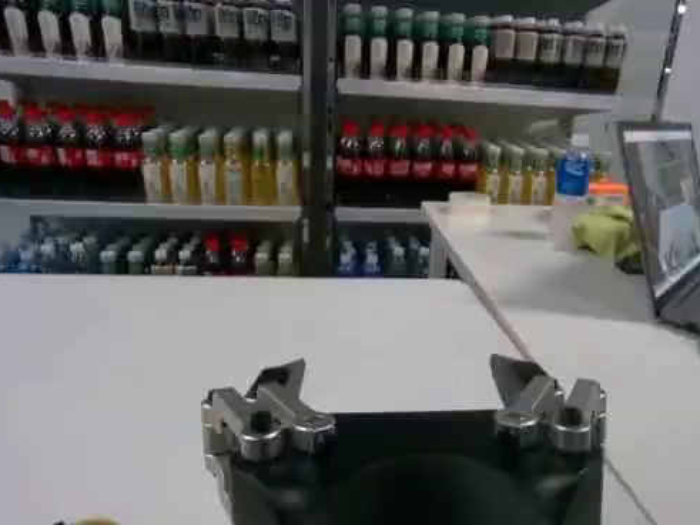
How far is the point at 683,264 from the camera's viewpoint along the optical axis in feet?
2.134

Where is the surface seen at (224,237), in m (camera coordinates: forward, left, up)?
(1.482, 0.380, 0.075)

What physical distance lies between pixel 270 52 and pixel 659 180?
107.1cm

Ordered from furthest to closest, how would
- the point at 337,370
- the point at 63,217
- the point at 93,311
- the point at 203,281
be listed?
the point at 63,217 → the point at 203,281 → the point at 93,311 → the point at 337,370

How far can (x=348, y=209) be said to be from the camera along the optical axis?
135.8 cm

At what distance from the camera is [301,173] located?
140.1 centimetres

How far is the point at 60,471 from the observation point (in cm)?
31.9

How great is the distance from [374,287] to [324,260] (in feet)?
2.380

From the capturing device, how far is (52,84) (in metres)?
1.557

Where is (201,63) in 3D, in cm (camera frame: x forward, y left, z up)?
(133.7, 40.4, 54.5)

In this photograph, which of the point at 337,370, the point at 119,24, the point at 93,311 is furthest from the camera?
the point at 119,24

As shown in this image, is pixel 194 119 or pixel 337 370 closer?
pixel 337 370

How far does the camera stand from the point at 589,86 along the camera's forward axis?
1402 mm

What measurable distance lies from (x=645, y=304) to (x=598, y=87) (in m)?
1.054

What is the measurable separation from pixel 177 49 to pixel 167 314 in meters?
1.028

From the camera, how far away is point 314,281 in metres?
0.654

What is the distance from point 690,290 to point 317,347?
546mm

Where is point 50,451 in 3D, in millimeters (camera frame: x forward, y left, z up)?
(336, 204, -130)

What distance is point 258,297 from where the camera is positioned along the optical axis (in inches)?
23.60

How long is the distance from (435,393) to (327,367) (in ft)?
0.343

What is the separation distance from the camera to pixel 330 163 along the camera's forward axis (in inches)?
50.36

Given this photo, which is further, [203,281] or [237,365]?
[203,281]

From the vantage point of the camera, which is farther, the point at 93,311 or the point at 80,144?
the point at 80,144
